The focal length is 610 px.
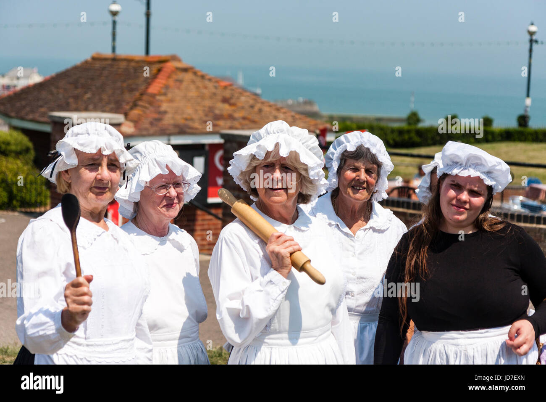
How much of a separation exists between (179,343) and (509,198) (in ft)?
37.2

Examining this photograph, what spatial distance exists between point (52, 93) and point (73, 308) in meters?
15.5

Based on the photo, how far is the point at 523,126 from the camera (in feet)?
113

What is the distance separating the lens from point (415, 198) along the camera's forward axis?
12.0 meters

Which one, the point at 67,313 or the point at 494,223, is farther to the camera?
the point at 494,223

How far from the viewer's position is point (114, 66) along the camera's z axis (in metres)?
16.3

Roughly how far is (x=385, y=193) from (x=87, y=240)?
200cm

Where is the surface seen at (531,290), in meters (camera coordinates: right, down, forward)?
(1.27, 0.44, 3.04)

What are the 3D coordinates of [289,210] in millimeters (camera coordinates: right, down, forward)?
(81, 47, 3074)

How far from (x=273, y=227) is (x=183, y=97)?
11.0 metres

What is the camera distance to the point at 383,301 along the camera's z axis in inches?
131

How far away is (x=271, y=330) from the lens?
2.88 m

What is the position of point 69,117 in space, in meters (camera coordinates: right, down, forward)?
(-3.30, -1.36, 9.95)

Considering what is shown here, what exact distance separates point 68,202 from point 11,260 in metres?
7.57

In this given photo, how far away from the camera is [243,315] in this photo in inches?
108

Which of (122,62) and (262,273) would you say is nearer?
(262,273)

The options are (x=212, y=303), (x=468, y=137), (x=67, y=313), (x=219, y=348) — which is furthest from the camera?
(x=468, y=137)

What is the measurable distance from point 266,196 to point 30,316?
46.8 inches

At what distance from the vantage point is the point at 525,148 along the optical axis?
28.6 meters

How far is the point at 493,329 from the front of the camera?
302cm

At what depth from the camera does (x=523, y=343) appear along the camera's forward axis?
2.88 meters

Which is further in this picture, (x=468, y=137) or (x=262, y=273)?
(x=468, y=137)

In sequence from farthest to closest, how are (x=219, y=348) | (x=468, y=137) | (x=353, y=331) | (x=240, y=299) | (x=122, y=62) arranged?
(x=468, y=137), (x=122, y=62), (x=219, y=348), (x=353, y=331), (x=240, y=299)
